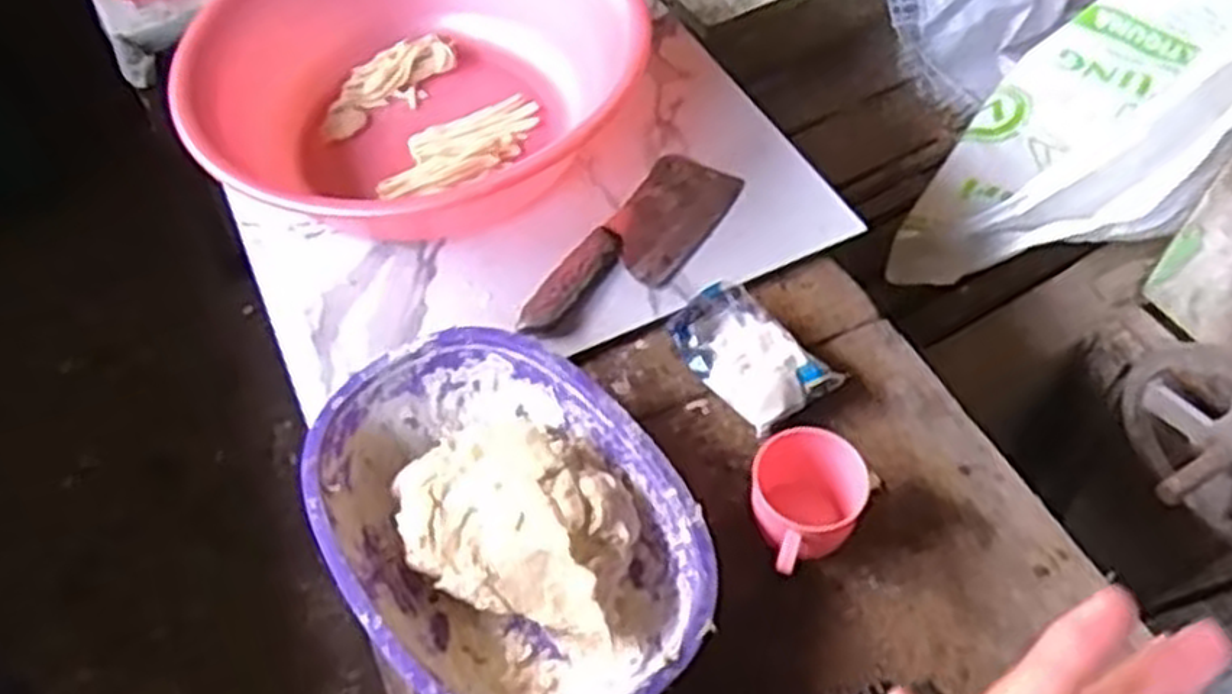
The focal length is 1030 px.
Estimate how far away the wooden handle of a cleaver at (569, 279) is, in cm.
85.2
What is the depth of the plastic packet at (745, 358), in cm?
79.9
